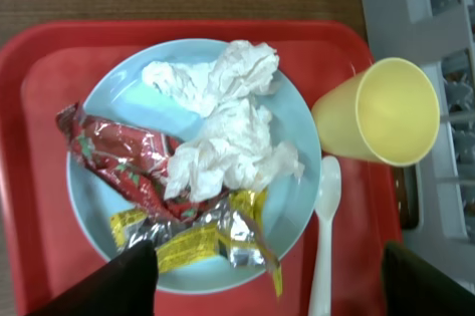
[request] With the camera's rightward direction counted as positive, is the sideways correction the gripper needs to line up with the yellow wrapper at x=201, y=240 positive or negative?
[reply] Negative.
[request] Which side of the red wrapper at x=121, y=155, right or left as the camera sees it, would you poke so that it slides farther from the yellow cup at x=382, y=109?
[reply] Right.
[request] To slide the white spoon at x=325, y=231 until it touches the yellow wrapper at x=201, y=240, which way, left or right, must the white spoon at x=325, y=231 be pushed as seen in the image?
[reply] Left.
[request] To approach the white spoon at x=325, y=231 from its side facing away from the gripper, should you come in from the right or left, in the camera's view?
[reply] Right.
[request] For a grab at the centre of this view, which way would the grab be too far relative to the pale-blue plate at x=126, y=90, right or left?
[reply] Right.
